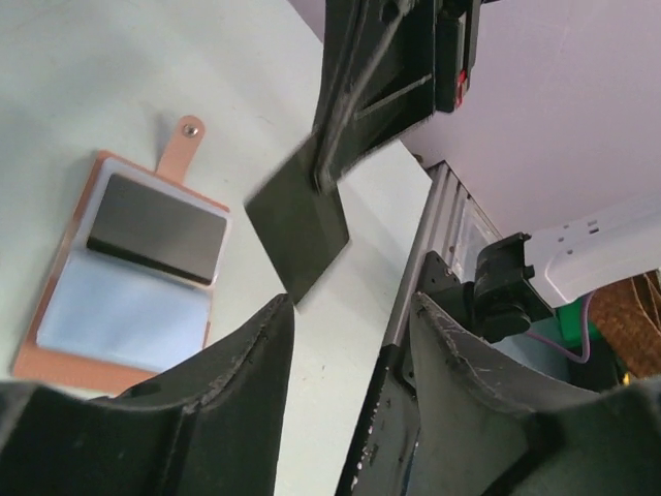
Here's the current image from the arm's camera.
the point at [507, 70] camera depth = 60.6cm
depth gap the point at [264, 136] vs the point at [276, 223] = 25.3cm
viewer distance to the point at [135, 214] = 30.2cm
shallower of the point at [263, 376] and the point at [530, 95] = the point at [263, 376]
